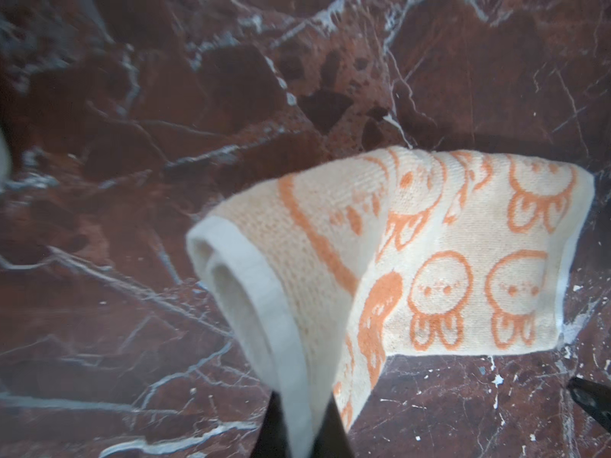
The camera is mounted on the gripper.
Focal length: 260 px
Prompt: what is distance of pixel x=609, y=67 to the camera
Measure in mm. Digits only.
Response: 172

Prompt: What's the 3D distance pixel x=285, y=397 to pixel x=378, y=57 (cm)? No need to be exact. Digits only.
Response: 17

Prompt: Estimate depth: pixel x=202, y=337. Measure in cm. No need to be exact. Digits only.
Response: 18

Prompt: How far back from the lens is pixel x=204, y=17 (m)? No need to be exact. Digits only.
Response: 0.14

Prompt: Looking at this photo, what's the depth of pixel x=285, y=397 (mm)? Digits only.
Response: 68

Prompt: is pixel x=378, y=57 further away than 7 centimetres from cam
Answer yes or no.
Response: yes

